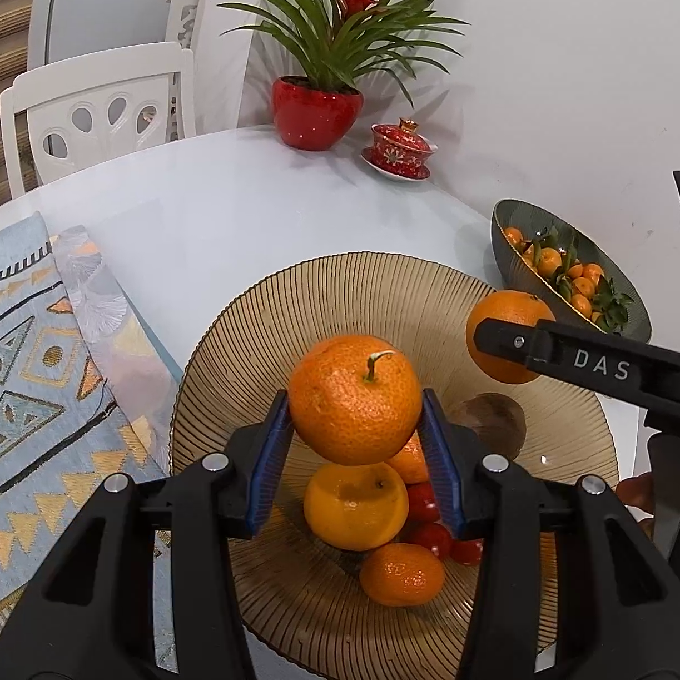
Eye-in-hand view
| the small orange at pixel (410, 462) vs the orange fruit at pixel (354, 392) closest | orange fruit |
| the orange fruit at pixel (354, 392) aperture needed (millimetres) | 43 |
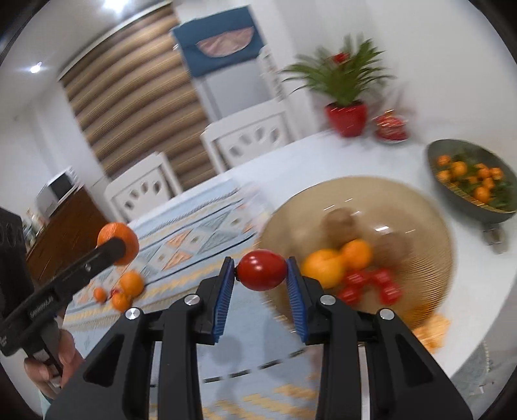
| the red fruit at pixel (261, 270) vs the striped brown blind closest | red fruit |
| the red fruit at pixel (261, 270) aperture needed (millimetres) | 27 |
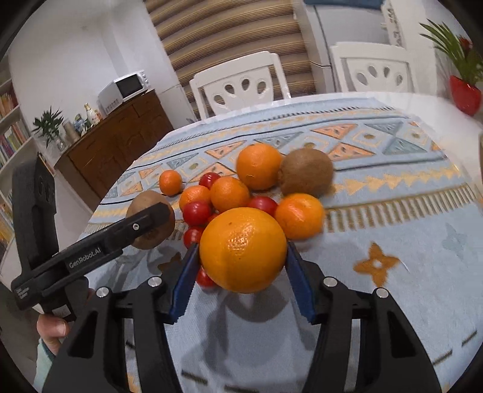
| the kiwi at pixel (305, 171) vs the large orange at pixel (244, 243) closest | large orange |
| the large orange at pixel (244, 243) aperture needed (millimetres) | 51 |
